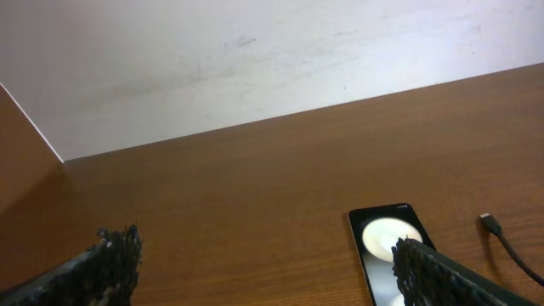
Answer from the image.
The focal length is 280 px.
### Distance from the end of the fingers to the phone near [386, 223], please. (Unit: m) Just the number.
0.239

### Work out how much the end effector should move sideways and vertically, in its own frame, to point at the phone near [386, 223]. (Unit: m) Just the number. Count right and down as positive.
[0.123, 0.126]

